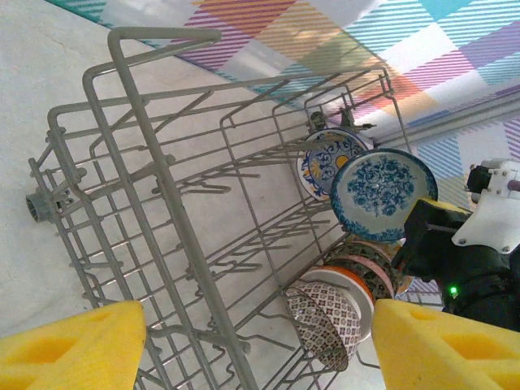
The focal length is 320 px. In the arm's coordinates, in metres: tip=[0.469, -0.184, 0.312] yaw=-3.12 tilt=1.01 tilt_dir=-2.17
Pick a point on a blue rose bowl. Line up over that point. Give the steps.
Blue rose bowl: pixel (380, 195)
Going straight down, the gripper lands at: (47, 304)
Error right in the image ≈ 0.309 m
Error up in the image ≈ 0.126 m
Image right, in the arm's axes = (cos(yaw), sin(yaw)) = (cos(-3.12), sin(-3.12)) = (-1.000, -0.022)
Image up, in the arm's axes = (-sin(yaw), cos(yaw)) = (0.022, -1.000)
Move = error right × image right + error up × image up = 0.309 × (-1.000, -0.022) + 0.126 × (0.022, -1.000) = (-0.306, -0.133) m
Target = tip + move = (0.469, -0.184) + (-0.306, -0.133) = (0.163, -0.317) m
Length of the move = √((-0.306)² + (-0.133)²) = 0.334 m
Lined up before moving (within 0.02 m)? 0.334 ≥ 0.02, so no
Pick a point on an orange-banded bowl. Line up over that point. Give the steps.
Orange-banded bowl: pixel (365, 309)
Going straight down, the gripper lands at: (47, 304)
Error right in the image ≈ 0.334 m
Error up in the image ≈ -0.011 m
Image right, in the arm's axes = (cos(yaw), sin(yaw)) = (cos(-3.12), sin(-3.12)) = (-1.000, -0.022)
Image up, in the arm's axes = (-sin(yaw), cos(yaw)) = (0.022, -1.000)
Move = error right × image right + error up × image up = 0.334 × (-1.000, -0.022) + (-0.011) × (0.022, -1.000) = (-0.334, 0.004) m
Target = tip + move = (0.469, -0.184) + (-0.334, 0.004) = (0.135, -0.180) m
Length of the move = √((-0.334)² + 0.004²) = 0.334 m
Lined up before moving (within 0.02 m)? 0.334 ≥ 0.02, so no
